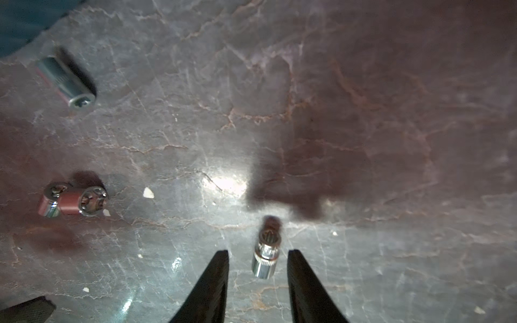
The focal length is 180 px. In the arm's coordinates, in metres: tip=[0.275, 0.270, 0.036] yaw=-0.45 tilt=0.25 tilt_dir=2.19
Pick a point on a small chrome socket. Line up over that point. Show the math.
Small chrome socket: at (265, 258)
Going straight down, the gripper lands at: (261, 240)
Error right in the picture ≈ 0.003 m
Error up in the picture ≈ -0.009 m
Picture right, in the arm's axes = (cos(yaw), sin(yaw)) = (cos(-0.45), sin(-0.45)) = (0.900, -0.435)
Picture up, in the arm's axes = (-sin(yaw), cos(yaw)) = (0.435, 0.900)
Move = error right · picture right + error up · picture up = 0.003 · (0.900, -0.435) + (-0.009) · (0.435, 0.900) = (-0.001, -0.009) m
Target = tip + move = (0.275, 0.270) + (-0.001, -0.009) = (0.274, 0.261) m
Length of the move = √((-0.001)² + (-0.009)²) = 0.009 m
Lined up already (within 0.02 m)? 0.009 < 0.02, so yes
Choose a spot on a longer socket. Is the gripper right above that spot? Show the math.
Longer socket: at (67, 81)
Going straight down, the gripper lands at: (261, 240)
Error right in the picture ≈ -0.110 m
Error up in the picture ≈ 0.082 m
Picture right, in the arm's axes = (cos(yaw), sin(yaw)) = (cos(-0.45), sin(-0.45)) = (0.900, -0.435)
Picture up, in the arm's axes = (-sin(yaw), cos(yaw)) = (0.435, 0.900)
Move = error right · picture right + error up · picture up = -0.110 · (0.900, -0.435) + 0.082 · (0.435, 0.900) = (-0.063, 0.122) m
Target = tip + move = (0.275, 0.270) + (-0.063, 0.122) = (0.212, 0.392) m
Length of the move = √((-0.063)² + 0.122²) = 0.137 m
Lined up (within 0.02 m)? 0.137 ≥ 0.02, so no
